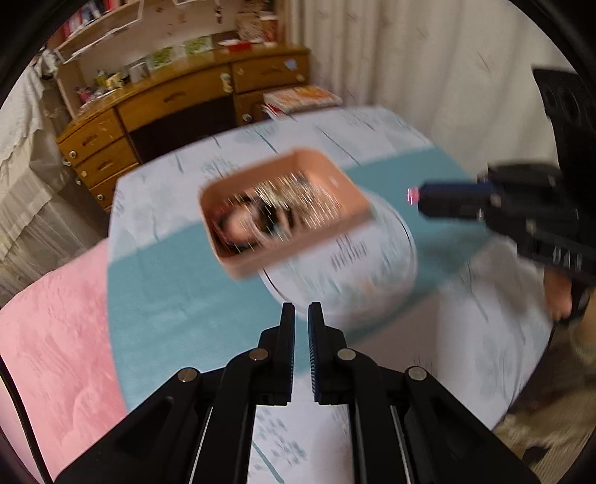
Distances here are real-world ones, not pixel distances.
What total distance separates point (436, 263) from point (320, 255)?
0.517 feet

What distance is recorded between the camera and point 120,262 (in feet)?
0.86

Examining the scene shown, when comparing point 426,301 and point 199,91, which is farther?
point 199,91

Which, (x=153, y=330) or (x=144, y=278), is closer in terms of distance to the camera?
(x=153, y=330)

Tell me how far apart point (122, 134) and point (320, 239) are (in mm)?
987

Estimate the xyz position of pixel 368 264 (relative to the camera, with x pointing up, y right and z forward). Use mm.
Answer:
(-15, 85, 262)

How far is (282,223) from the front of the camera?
0.28m

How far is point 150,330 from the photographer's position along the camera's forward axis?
0.720 feet

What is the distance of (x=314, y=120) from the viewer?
0.43 metres

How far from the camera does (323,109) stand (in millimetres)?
724

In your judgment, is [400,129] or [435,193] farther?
[400,129]

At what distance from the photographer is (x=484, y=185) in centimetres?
9.8

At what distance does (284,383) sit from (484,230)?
402 mm

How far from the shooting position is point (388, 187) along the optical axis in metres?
0.33

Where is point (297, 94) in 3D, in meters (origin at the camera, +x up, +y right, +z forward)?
(0.599, 0.005, 0.720)

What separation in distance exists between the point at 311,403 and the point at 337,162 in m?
0.34

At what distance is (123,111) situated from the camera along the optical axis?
58.4 centimetres
